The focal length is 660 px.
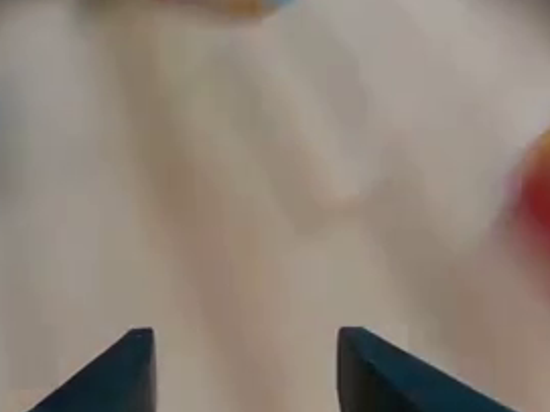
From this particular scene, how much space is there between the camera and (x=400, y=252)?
445mm

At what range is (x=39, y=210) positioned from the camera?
43.4 centimetres

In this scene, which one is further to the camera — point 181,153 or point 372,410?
point 181,153

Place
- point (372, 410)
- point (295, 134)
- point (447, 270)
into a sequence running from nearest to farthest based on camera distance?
point (372, 410) → point (447, 270) → point (295, 134)

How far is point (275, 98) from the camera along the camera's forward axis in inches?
20.34

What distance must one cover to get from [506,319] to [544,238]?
7.2 cm

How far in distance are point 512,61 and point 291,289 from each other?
0.938 ft

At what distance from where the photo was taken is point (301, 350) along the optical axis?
0.40m

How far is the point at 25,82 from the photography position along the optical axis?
1.648 feet

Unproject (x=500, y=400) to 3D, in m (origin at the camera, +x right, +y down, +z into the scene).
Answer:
(0.128, 0.113, 0.392)

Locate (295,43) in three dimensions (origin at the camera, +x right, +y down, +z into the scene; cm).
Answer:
(1.5, -13.3, 55.6)

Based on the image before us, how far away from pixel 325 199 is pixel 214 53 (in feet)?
0.54

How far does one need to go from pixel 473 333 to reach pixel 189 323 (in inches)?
6.84

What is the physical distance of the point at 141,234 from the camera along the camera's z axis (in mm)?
432

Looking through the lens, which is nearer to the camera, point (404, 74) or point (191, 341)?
point (191, 341)

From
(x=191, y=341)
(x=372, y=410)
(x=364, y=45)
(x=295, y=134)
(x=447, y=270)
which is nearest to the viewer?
(x=372, y=410)

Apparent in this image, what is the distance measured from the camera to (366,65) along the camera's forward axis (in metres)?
0.55

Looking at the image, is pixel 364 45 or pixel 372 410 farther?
pixel 364 45

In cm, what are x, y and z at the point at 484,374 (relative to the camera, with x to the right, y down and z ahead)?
(12.2, 10.0, 40.1)

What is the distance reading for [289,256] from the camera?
0.43 m

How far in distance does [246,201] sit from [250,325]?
9.4cm

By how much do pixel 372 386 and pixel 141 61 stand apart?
474 millimetres

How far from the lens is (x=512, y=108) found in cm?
53.4
